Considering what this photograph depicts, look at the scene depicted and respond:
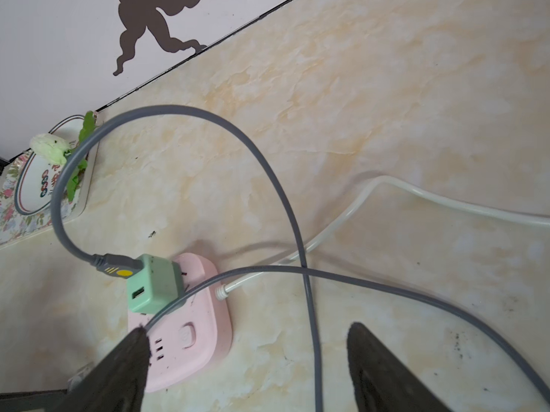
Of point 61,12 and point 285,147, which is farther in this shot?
point 61,12

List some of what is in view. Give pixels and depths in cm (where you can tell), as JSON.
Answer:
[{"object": "white cord", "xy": [443, 201]}, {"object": "mint-green charger", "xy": [152, 283], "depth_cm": 19.7}]

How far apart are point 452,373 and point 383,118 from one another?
196mm

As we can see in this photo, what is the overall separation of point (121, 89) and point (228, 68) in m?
0.273

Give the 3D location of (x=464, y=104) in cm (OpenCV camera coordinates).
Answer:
(16.2, -8.2, 23.3)

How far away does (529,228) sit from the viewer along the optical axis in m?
0.190

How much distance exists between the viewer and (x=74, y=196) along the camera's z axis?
0.405 meters

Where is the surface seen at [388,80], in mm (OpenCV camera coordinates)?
(114, -120, 269)

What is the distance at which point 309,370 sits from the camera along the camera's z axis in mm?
205

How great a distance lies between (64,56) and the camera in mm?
417

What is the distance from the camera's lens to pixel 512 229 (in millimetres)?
193

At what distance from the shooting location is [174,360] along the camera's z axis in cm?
21.3

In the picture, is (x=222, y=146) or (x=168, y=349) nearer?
(x=168, y=349)

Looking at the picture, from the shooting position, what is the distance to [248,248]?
0.848 ft

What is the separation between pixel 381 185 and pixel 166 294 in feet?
0.677

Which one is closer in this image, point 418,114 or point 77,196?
point 418,114

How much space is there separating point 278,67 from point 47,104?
521 millimetres

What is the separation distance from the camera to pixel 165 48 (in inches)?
17.14
